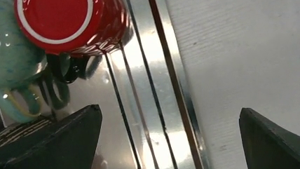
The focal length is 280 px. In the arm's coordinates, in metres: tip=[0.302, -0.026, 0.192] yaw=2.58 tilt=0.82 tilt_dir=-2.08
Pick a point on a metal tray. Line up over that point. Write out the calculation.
Metal tray: at (179, 120)
Spot straight below the gripper: (184, 85)
Offset right in the image ≈ -0.004 m
Offset up in the image ≈ -0.042 m
Image right, in the arm's axes = (cos(yaw), sin(yaw)) = (cos(2.58), sin(2.58)) = (-0.846, 0.533)
Image up, in the arm's axes = (-sin(yaw), cos(yaw)) = (-0.533, -0.846)
Move = offset right · image right + offset up · image up = -0.004 · (-0.846, 0.533) + (-0.042) · (-0.533, -0.846) = (0.026, 0.033) m
Goal = tip + move = (0.302, -0.026) + (0.026, 0.033) = (0.328, 0.007) m
Length of the move = √(0.026² + 0.033²) = 0.042 m
Lined up to begin with (within 0.02 m)? 0.042 ≥ 0.02, so no
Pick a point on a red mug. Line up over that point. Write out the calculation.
Red mug: at (67, 4)
Spot straight below the gripper: (184, 85)
Offset right in the image ≈ -0.101 m
Offset up in the image ≈ 0.077 m
Image right, in the arm's axes = (cos(yaw), sin(yaw)) = (cos(2.58), sin(2.58)) = (-0.846, 0.533)
Image up, in the arm's axes = (-sin(yaw), cos(yaw)) = (-0.533, -0.846)
Move = offset right · image right + offset up · image up = -0.101 · (-0.846, 0.533) + 0.077 · (-0.533, -0.846) = (0.044, -0.119) m
Goal = tip + move = (0.302, -0.026) + (0.044, -0.119) = (0.346, -0.145) m
Length of the move = √(0.044² + (-0.119)²) = 0.127 m
Lined up to begin with (within 0.02 m)? 0.127 ≥ 0.02, so no
